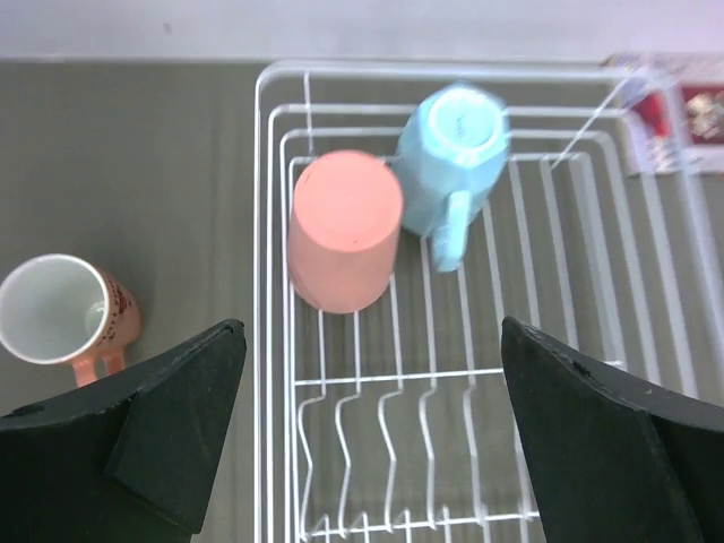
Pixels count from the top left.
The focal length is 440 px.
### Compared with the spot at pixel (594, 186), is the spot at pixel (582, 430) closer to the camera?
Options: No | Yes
Yes

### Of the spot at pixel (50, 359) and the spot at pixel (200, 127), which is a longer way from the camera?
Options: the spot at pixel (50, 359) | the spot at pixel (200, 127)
the spot at pixel (200, 127)

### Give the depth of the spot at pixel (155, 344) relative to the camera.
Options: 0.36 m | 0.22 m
0.36 m

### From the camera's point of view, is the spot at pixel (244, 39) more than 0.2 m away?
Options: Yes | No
Yes

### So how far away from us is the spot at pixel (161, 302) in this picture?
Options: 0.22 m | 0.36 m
0.36 m

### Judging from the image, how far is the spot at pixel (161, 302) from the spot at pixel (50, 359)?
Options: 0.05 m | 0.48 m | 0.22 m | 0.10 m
0.10 m

